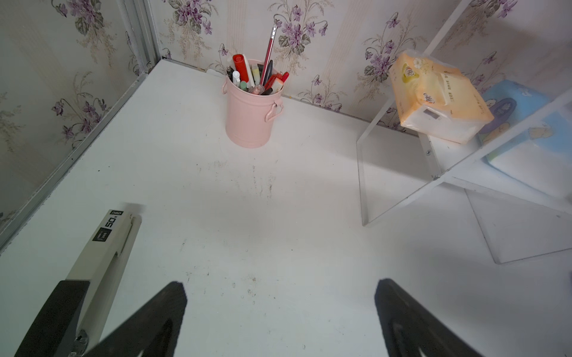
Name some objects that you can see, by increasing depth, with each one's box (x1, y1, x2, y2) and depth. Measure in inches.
- stapler: [15, 210, 142, 357]; 7.1 in
- white shelf rack: [357, 0, 572, 226]; 8.5 in
- orange tissue pack: [389, 50, 494, 144]; 9.8 in
- pink bucket: [222, 76, 284, 148]; 13.2 in

